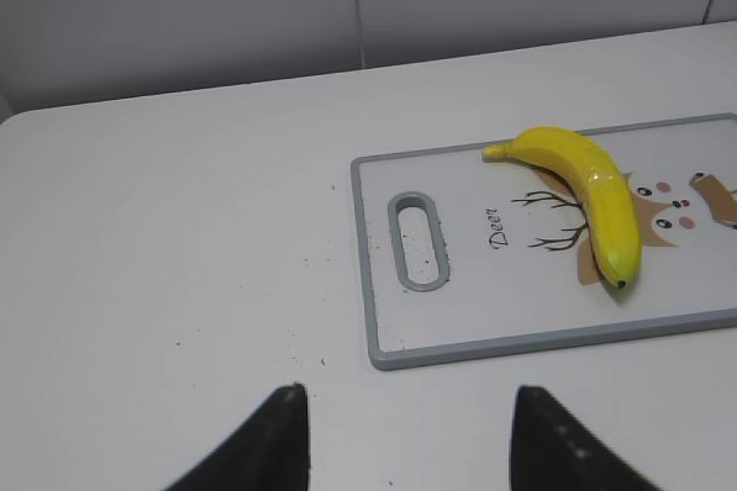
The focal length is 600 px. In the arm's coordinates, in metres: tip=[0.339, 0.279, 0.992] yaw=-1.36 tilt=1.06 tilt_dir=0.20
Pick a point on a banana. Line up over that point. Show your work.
Banana: at (563, 152)
Where the gripper would land: below the picture
Error right in the picture ~ 0.134 m
Error up in the picture ~ 0.351 m
Picture right, in the arm's axes = (cos(yaw), sin(yaw)) = (cos(-1.36), sin(-1.36)) = (0.209, -0.978)
Picture up, in the arm's axes = (-sin(yaw), cos(yaw)) = (0.978, 0.209)
Move = error right * picture right + error up * picture up = 0.134 * (0.209, -0.978) + 0.351 * (0.978, 0.209) = (0.371, -0.058) m
Target = tip + move = (0.339, 0.279) + (0.371, -0.058) = (0.710, 0.221) m
Distance to move = sqrt(0.371**2 + (-0.058)**2) = 0.376 m
Lined up to begin with (within 0.02 m)? 0.376 >= 0.02, so no
